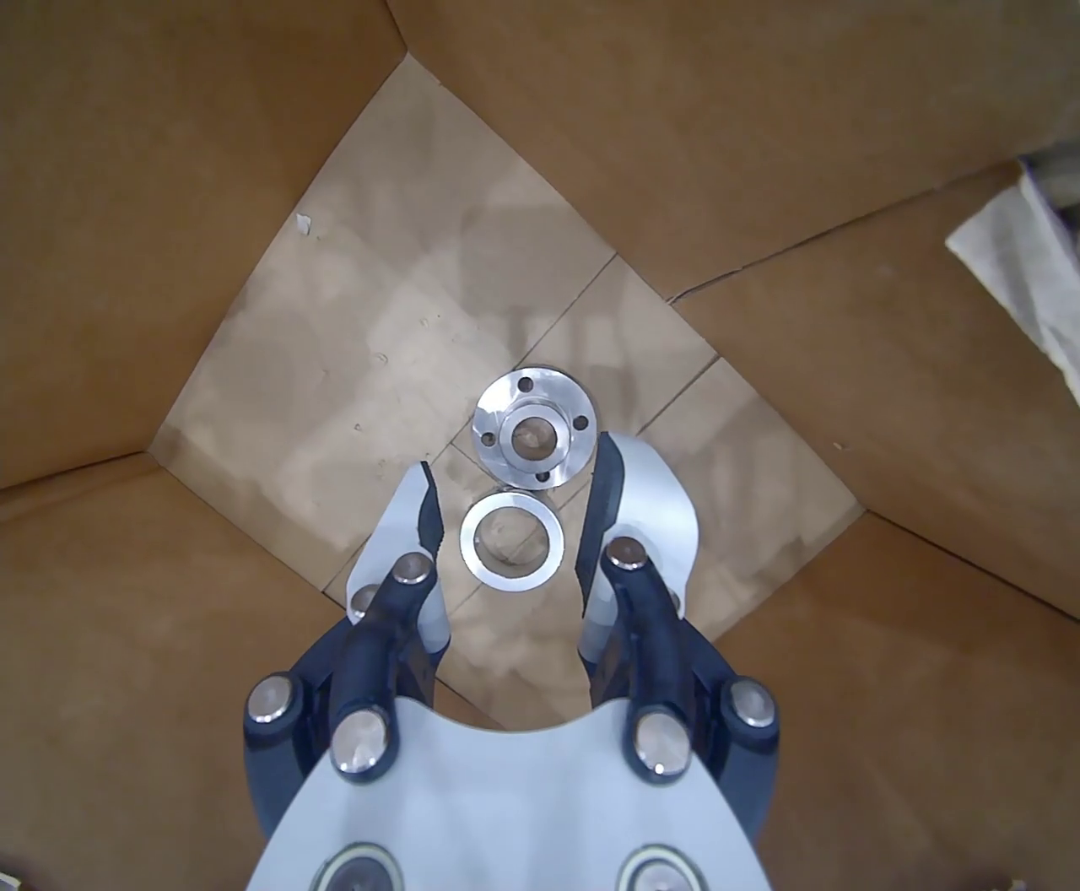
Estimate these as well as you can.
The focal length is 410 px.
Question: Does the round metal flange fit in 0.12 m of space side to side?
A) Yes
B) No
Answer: A) Yes

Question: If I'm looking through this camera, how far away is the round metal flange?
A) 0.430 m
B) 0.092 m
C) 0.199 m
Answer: C) 0.199 m

